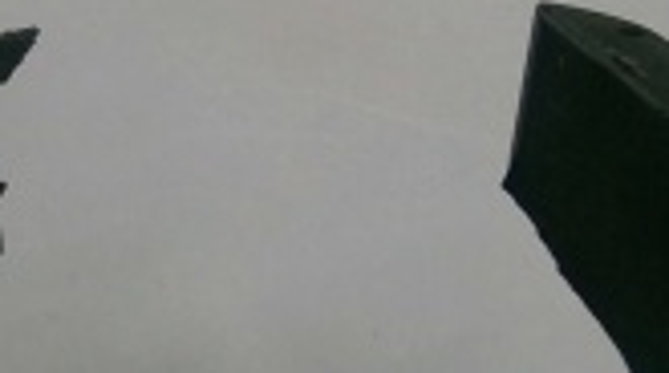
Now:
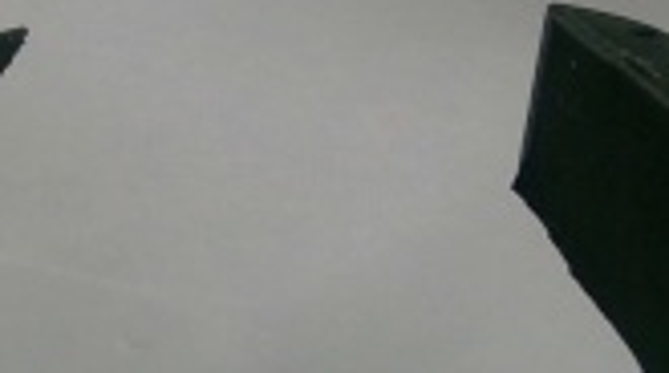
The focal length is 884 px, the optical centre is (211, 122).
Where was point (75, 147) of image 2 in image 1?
[368, 23]
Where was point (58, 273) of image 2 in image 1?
[367, 112]
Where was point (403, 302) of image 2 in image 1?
hidden
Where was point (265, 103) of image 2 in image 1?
[530, 9]
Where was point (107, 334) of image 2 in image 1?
[413, 160]
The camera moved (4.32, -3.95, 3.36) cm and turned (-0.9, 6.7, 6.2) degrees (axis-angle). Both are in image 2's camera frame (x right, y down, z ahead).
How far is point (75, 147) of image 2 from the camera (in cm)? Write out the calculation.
In image 1: (368, 23)
Lens distortion: small
Corrected for the turn = (368, 23) rotated by (0.9, -6.7, -6.2) degrees = (251, 0)
Parallax in x = 251 - 75 = 176 px
Pixels from centre = 251 - 211 = 40 px
Depth = (focal length · move right - pixels from centre · move ahead) / parallax = (884 · 4.32 - 40 · 3.36) / 176 = (3818.88 - 134.4) / 176 = 3684.48 / 176 = 20.9 cm
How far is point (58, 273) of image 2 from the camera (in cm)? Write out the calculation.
In image 1: (367, 112)
Lens distortion: small
Corrected for the turn = (367, 112) rotated by (0.9, -6.7, -6.2) degrees = (260, 87)
Parallax in x = 260 - 58 = 202 px
Pixels from centre = 260 - 211 = 49 px
Depth = (focal length · move right - pixels from centre · move ahead) / parallax = (884 · 4.32 - 49 · 3.36) / 202 = (3818.88 - 164.64) / 202 = 3654.24 / 202 = 18.1 cm
